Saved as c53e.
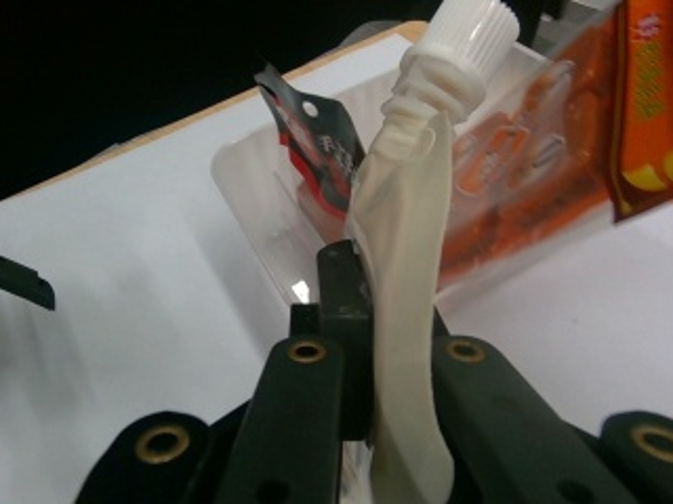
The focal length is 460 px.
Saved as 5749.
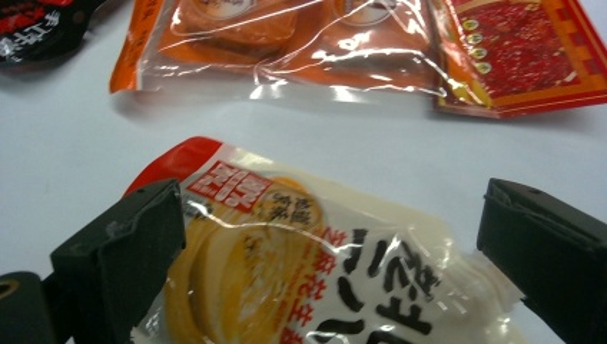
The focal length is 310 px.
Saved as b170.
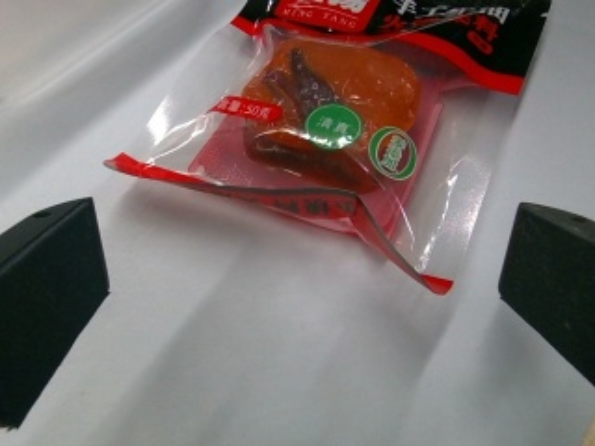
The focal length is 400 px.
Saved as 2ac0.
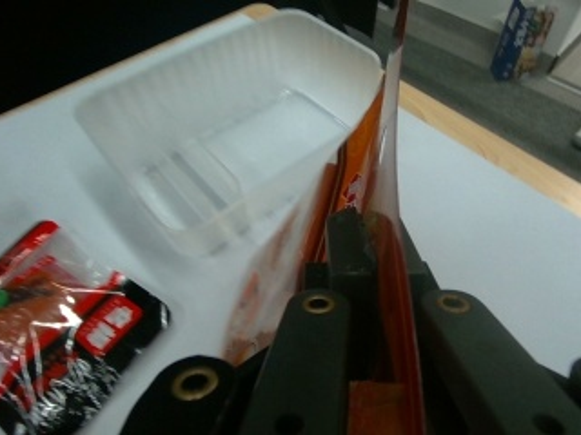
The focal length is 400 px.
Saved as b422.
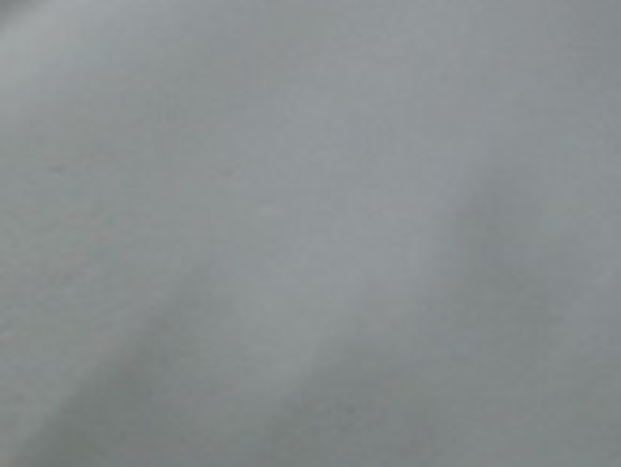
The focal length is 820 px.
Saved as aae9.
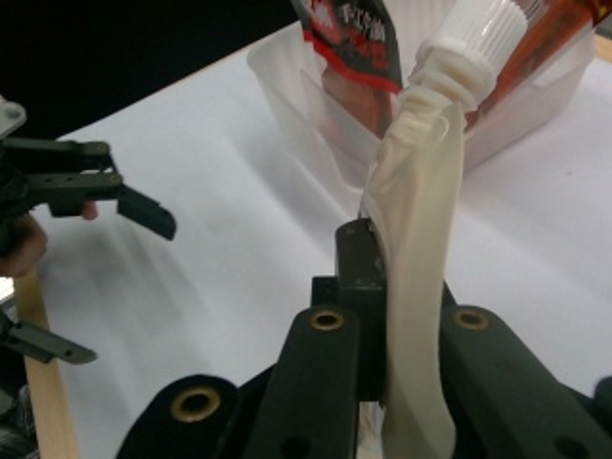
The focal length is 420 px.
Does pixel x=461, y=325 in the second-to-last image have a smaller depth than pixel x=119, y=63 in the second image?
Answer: Yes.
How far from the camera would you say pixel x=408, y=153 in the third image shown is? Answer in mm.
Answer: 125 mm.
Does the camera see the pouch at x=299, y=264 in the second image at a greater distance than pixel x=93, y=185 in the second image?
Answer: No.
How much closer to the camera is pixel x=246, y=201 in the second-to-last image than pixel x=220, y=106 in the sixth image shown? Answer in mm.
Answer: 282 mm.
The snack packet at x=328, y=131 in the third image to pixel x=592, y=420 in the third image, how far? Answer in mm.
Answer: 102 mm.
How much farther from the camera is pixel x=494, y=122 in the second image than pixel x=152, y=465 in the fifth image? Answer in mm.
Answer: 42 mm.
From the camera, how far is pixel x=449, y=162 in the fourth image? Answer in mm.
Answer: 384 mm.
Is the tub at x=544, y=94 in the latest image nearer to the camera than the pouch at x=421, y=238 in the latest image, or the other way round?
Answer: The pouch.
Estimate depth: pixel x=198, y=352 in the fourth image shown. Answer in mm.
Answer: 295 mm.
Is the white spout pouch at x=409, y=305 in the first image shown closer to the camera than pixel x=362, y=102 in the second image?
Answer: Yes.
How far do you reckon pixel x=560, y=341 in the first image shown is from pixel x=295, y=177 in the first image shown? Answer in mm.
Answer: 193 mm.
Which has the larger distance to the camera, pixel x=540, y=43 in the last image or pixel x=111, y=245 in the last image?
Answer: Pixel x=111, y=245 in the last image.
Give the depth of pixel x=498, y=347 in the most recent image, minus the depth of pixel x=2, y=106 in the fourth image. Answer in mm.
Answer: -1071 mm.
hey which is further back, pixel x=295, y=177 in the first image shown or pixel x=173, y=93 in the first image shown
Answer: Pixel x=173, y=93 in the first image shown.
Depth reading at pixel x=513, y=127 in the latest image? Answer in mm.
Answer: 293 mm.
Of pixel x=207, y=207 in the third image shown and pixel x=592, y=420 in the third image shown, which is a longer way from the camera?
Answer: Pixel x=207, y=207 in the third image shown.
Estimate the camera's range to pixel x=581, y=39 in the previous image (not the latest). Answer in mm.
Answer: 167 mm.
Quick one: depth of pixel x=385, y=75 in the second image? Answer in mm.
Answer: 176 mm.
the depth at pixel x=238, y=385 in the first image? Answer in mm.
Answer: 287 mm.
